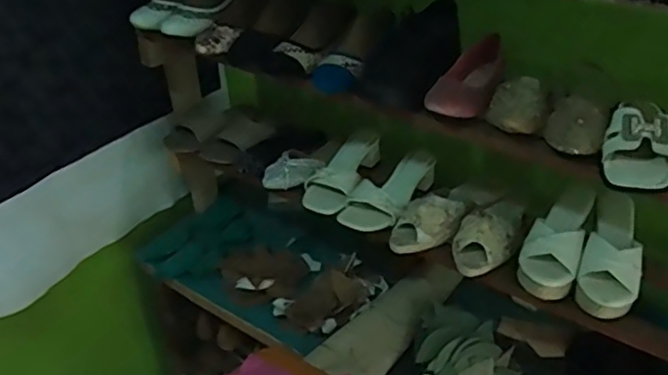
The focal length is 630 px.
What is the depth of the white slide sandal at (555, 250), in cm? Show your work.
Edges: (573, 186), (542, 299)
Real size across the line of sight ≈ 18.3 cm
Size in pixels = sqrt((573 - 542)^2 + (299 - 186)^2) = 117 px
Depth = focal length * real size / size in pixels = 630 * 18.3 / 117 = 98.5 cm
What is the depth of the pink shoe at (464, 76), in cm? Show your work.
Edges: (498, 34), (428, 110)
Real size across the line of sight ≈ 15.3 cm
Size in pixels = sqrt((498 - 428)^2 + (110 - 34)^2) = 103 px
Depth = focal length * real size / size in pixels = 630 * 15.3 / 103 = 93.6 cm
